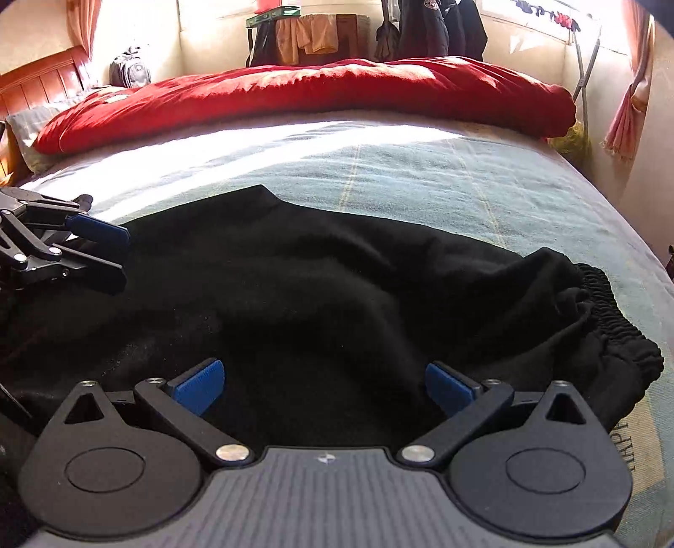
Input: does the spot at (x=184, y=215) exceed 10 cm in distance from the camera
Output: Yes.
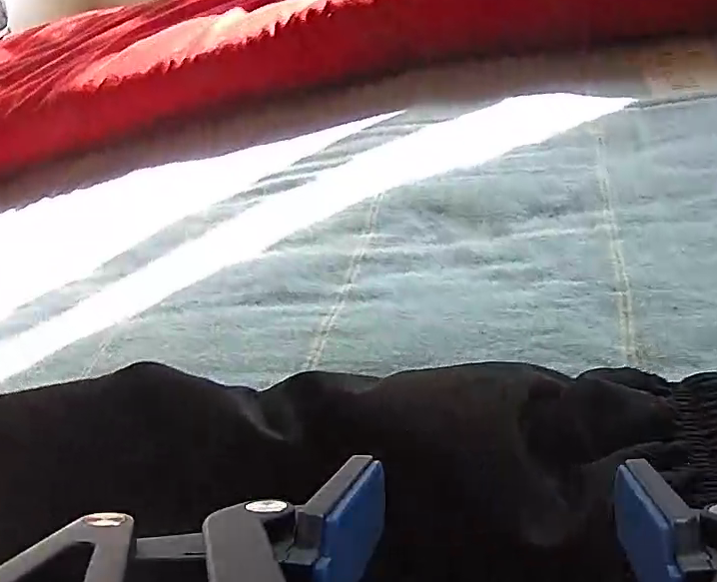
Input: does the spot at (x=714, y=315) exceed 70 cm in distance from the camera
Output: No.
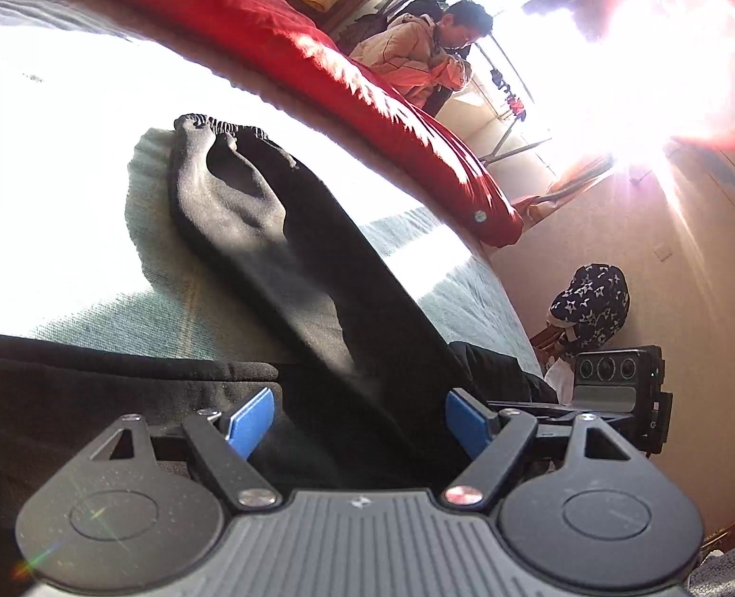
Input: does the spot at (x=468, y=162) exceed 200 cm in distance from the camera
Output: No.
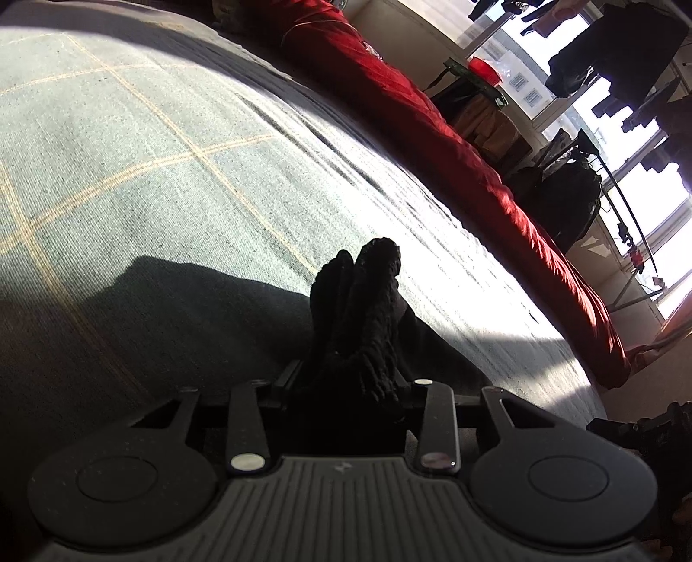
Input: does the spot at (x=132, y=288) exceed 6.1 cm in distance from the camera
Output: Yes.
